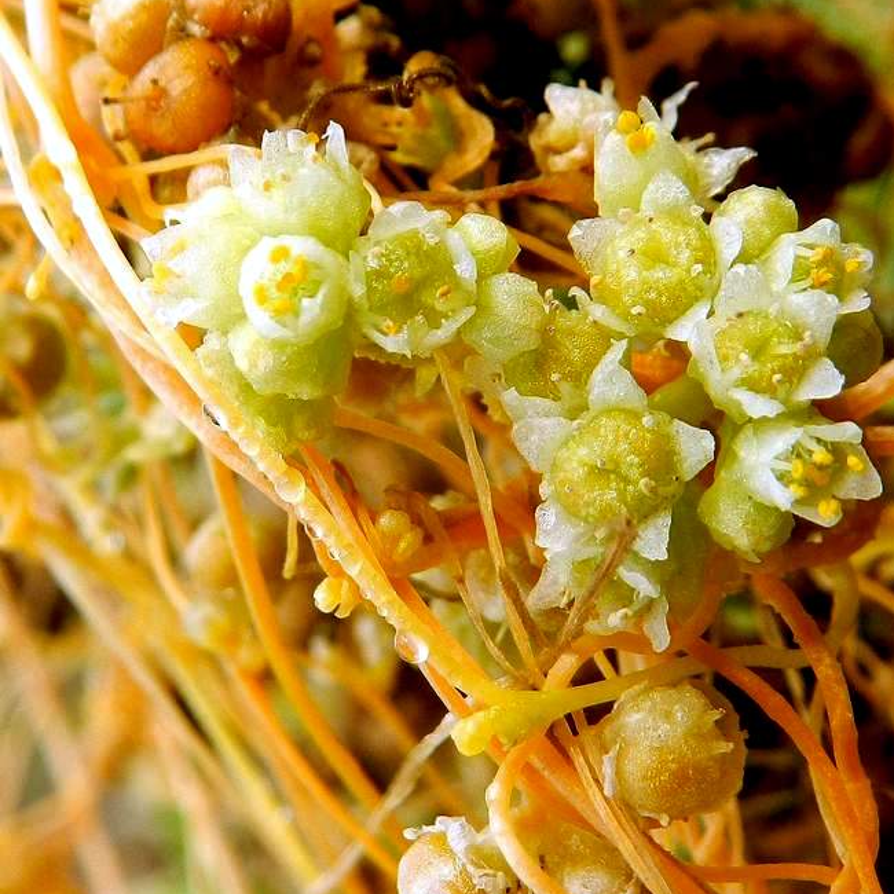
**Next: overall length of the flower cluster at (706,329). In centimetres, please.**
1.0 centimetres

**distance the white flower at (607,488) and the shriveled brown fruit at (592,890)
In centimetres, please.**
0.8 centimetres

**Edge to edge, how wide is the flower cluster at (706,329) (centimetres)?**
0.7 centimetres

